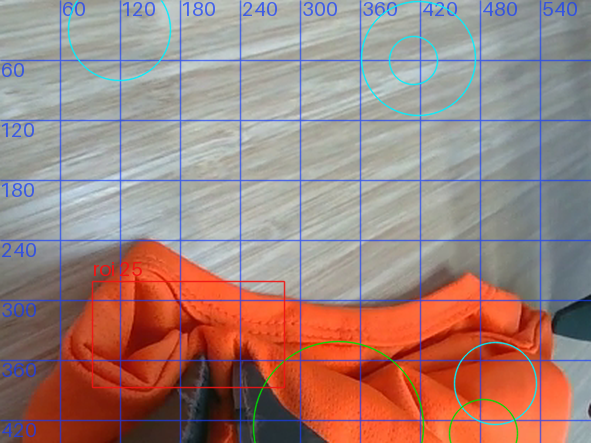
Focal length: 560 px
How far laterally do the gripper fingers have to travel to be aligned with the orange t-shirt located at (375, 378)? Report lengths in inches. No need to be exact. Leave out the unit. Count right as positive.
2
